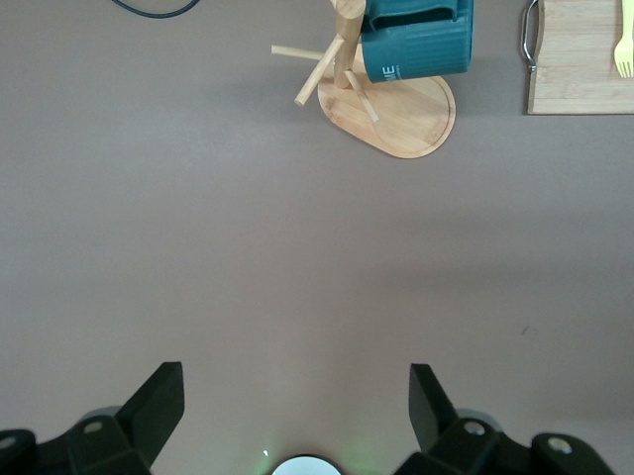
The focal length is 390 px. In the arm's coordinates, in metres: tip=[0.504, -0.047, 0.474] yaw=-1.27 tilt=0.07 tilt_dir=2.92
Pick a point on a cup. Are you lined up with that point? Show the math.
Cup: at (415, 41)
Going straight down, the gripper lands at: (323, 236)
Error right in the image: about 0.095 m
Error up in the image: about 0.215 m
Image right, in the arm's axes = (cos(yaw), sin(yaw)) = (cos(-1.27), sin(-1.27)) = (0.296, -0.955)
Image up, in the arm's axes = (-sin(yaw), cos(yaw)) = (0.955, 0.296)
Move = error right * image right + error up * image up = 0.095 * (0.296, -0.955) + 0.215 * (0.955, 0.296) = (0.233, -0.027) m
Goal = tip + move = (0.504, -0.047) + (0.233, -0.027) = (0.737, -0.074) m
Length of the move = sqrt(0.233^2 + (-0.027)^2) = 0.235 m
Lined up (within 0.02 m)? 0.235 >= 0.02, so no
